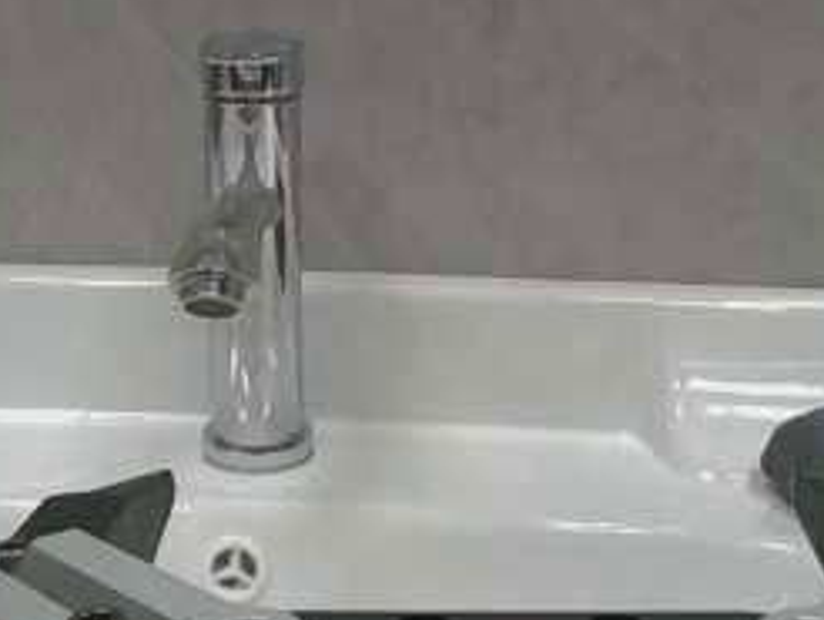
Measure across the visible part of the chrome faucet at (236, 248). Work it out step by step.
Real size ≈ 18.4 cm
Edges: (233, 35), (241, 464)
Apparent size = √((241 - 233)² + (464 - 35)²) = 429 px
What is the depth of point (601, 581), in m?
0.498
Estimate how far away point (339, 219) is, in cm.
61.4
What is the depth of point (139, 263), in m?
0.623
